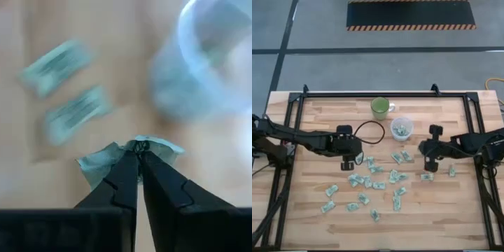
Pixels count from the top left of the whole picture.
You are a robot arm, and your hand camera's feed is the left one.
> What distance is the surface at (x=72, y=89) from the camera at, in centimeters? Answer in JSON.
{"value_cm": 20.1}
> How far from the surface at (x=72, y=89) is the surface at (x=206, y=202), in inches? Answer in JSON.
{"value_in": 6.4}
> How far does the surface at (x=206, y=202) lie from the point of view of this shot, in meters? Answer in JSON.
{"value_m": 0.064}
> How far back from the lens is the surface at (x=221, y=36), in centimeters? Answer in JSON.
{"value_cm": 21.4}
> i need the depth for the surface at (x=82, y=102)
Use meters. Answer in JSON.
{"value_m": 0.194}
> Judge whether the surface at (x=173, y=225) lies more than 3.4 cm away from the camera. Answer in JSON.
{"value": true}
